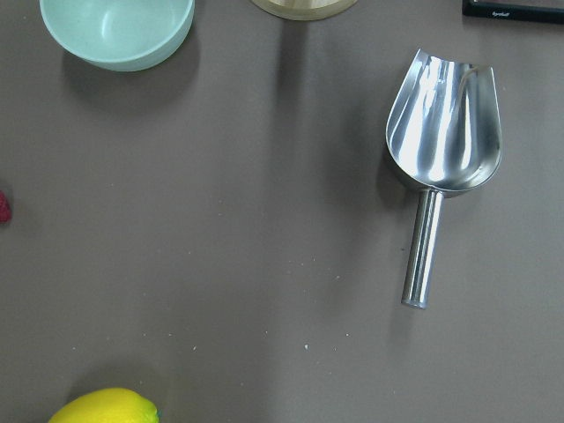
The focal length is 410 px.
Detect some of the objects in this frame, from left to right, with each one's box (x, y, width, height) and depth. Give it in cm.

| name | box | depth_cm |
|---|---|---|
| red raspberry | [0, 191, 11, 32] | 36.7 |
| light green bowl | [40, 0, 155, 71] | 39.5 |
| metal scoop | [386, 50, 115, 258] | 35.7 |

